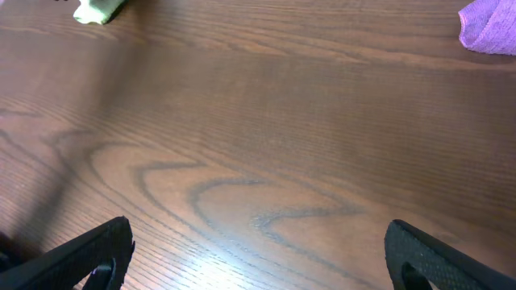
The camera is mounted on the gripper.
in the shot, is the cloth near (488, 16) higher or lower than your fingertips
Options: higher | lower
higher
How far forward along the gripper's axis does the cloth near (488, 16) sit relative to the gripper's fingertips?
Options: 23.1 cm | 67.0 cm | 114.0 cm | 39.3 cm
23.1 cm
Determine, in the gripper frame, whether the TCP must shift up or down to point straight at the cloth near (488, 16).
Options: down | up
up
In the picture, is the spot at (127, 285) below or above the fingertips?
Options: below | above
below
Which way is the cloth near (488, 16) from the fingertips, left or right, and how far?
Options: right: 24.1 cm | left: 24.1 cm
right: 24.1 cm
